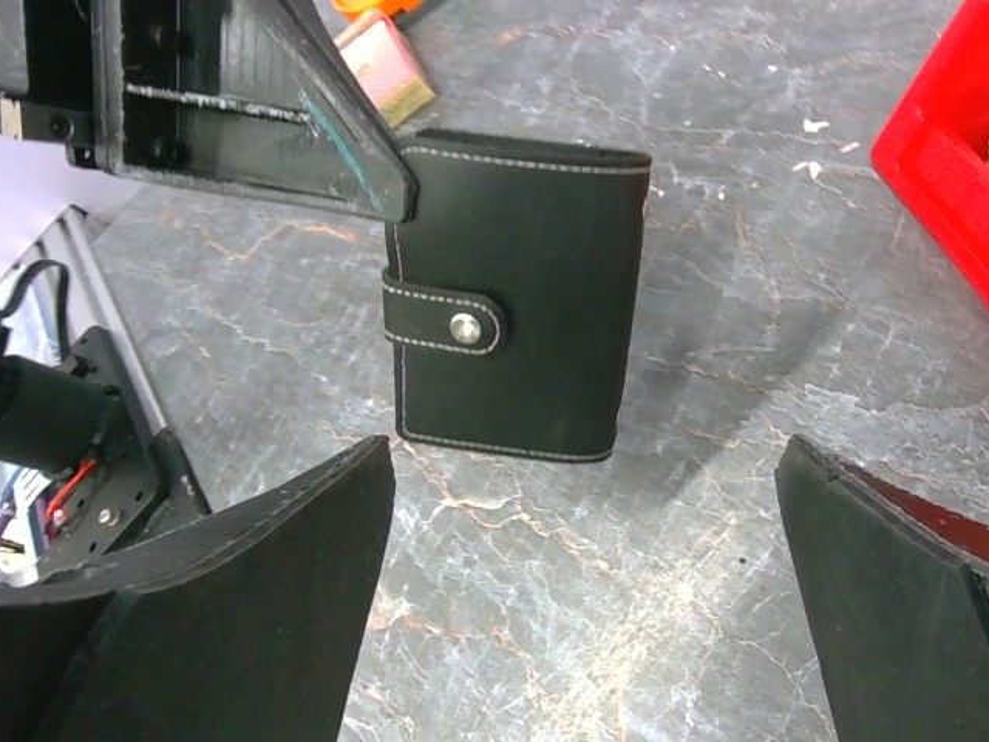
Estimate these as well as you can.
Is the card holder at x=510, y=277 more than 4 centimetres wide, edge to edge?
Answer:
Yes.
